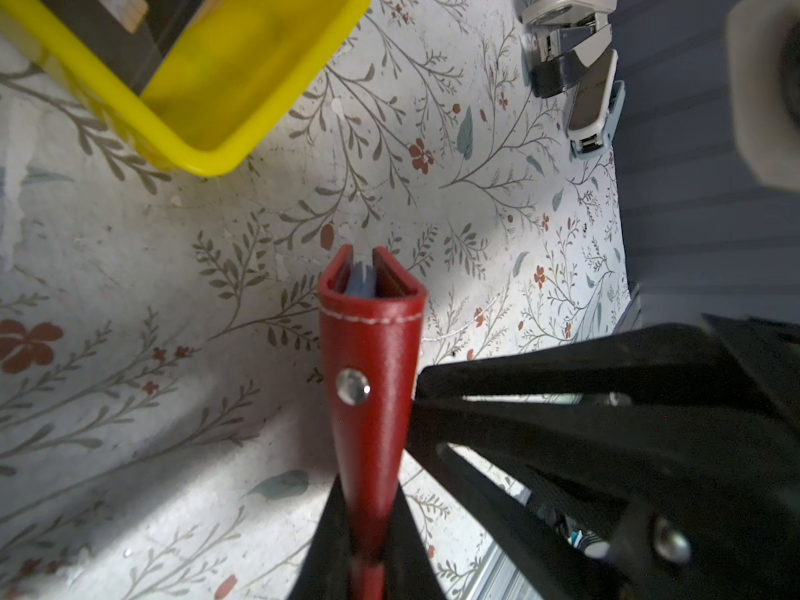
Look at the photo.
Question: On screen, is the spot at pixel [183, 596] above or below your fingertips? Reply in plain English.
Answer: The spot at pixel [183, 596] appears below the fingertips in the frame.

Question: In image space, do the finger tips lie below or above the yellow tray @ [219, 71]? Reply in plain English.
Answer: The finger tips appear below the yellow tray @ [219, 71] in the picture.

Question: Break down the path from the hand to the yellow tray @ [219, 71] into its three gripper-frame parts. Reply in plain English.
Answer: My fingers reach the yellow tray once I move 2.0 inches left, 4.0 inches up and 3.0 inches forward.

